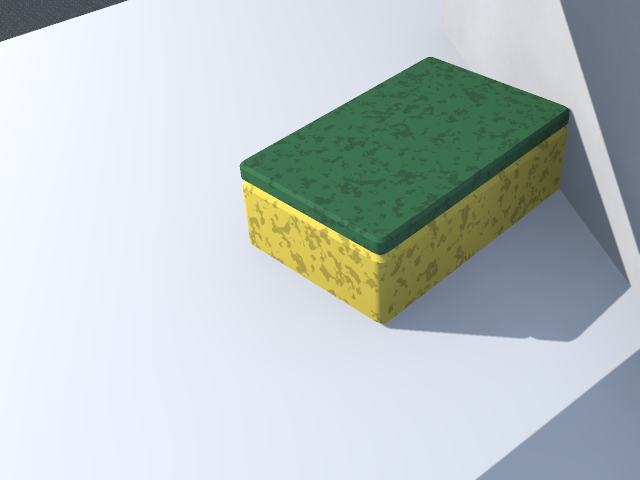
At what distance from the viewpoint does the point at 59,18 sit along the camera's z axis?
2.61 metres

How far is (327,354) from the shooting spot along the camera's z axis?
0.25 meters

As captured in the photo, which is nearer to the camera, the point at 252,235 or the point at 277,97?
the point at 252,235

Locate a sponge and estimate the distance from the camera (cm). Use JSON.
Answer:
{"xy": [403, 183], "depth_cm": 25.8}

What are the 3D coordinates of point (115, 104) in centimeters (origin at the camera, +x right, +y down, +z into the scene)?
(-8.6, -5.7, 37.2)

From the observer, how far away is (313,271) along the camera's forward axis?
0.884 feet

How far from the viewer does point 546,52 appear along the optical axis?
298 mm

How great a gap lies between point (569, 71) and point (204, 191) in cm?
13.1

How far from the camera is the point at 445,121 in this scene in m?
0.28

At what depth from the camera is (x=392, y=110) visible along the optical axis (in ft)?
0.95

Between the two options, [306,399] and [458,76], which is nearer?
[306,399]

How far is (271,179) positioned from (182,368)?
61 mm

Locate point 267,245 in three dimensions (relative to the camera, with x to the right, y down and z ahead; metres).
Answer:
(-0.017, 0.002, 0.282)

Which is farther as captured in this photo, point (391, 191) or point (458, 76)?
point (458, 76)

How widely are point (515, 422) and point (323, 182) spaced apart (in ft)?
0.28

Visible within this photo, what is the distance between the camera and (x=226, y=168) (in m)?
0.33

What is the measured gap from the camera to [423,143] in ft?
0.90

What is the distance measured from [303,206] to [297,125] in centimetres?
10.1
